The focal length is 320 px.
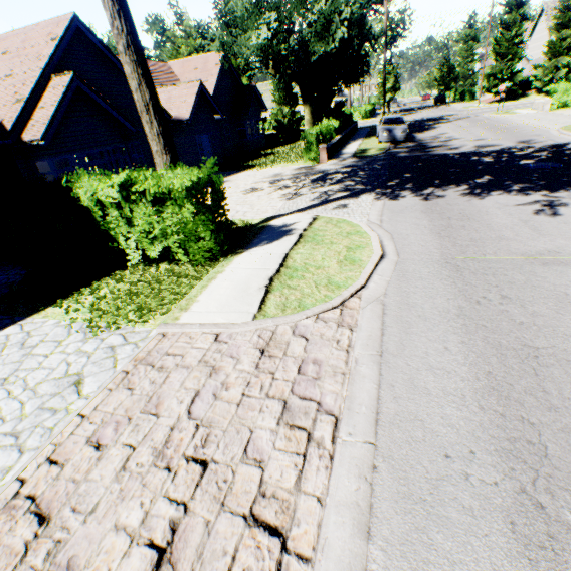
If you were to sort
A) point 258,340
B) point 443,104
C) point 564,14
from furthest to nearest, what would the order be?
1. point 443,104
2. point 564,14
3. point 258,340

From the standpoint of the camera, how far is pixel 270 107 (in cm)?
5844

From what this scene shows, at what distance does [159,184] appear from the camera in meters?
6.57

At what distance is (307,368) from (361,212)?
6.74 metres

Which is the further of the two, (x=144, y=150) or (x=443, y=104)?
(x=443, y=104)

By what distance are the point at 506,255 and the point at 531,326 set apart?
2.39 m

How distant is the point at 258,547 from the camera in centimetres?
259

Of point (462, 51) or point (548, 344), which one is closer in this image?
point (548, 344)

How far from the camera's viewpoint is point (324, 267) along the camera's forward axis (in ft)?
21.8

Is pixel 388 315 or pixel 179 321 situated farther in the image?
pixel 179 321

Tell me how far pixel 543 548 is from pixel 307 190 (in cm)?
1235

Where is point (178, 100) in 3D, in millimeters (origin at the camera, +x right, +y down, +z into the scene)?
(-6918, -11975, 20601)

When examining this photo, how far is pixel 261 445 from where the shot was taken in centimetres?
335

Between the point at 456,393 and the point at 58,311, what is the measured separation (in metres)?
7.33

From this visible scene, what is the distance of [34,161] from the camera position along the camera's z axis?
12595mm

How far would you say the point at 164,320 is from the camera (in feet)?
18.6

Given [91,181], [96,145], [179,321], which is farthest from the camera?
[96,145]

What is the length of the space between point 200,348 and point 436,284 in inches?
164

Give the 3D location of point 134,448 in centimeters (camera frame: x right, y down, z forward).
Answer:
(-165, 178, 350)

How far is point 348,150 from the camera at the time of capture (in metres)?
21.6

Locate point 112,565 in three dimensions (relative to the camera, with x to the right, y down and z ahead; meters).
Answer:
(-1.38, 2.23, 2.57)

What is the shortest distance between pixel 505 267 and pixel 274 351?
4.56 m

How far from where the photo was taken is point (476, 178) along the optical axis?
1158 centimetres
